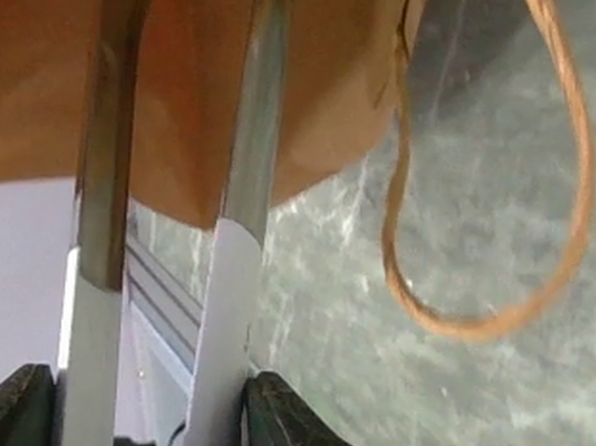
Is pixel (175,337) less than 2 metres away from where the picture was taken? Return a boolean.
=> True
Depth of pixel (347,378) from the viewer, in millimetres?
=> About 403 millimetres
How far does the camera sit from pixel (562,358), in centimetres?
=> About 27 centimetres
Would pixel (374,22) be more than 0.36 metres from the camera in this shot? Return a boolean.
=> False
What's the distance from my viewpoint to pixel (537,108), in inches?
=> About 10 inches
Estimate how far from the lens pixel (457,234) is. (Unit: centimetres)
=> About 31 centimetres
